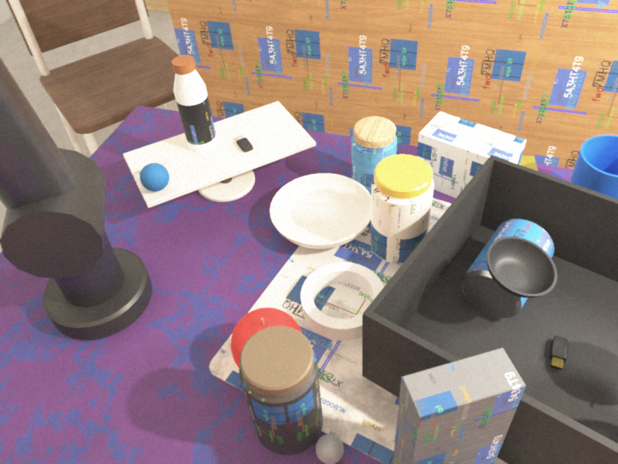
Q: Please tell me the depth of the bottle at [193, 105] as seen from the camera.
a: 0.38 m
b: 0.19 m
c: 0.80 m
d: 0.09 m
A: c: 0.80 m
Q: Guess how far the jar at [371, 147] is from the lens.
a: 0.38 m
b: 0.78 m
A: b: 0.78 m
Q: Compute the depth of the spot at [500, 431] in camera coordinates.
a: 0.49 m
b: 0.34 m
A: a: 0.49 m
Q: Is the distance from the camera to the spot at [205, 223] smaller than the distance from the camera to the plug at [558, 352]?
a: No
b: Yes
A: a: No
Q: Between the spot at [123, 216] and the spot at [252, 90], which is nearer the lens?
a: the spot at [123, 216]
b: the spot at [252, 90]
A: a: the spot at [123, 216]
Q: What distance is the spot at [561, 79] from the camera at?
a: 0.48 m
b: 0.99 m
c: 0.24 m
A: b: 0.99 m
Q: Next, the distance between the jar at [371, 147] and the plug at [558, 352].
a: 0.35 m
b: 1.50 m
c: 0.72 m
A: a: 0.35 m
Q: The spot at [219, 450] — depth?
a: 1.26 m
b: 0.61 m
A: b: 0.61 m
